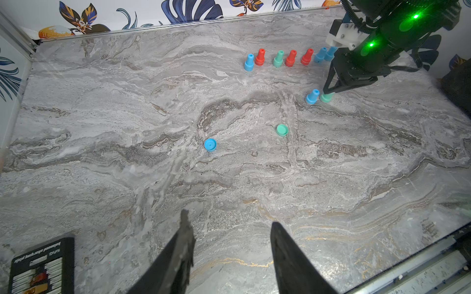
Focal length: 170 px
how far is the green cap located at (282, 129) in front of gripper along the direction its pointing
289 millimetres

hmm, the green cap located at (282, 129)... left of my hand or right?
right

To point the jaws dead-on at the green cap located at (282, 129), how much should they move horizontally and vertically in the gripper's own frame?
right 117 millimetres, down 67 millimetres

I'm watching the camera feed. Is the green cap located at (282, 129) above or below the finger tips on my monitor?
above

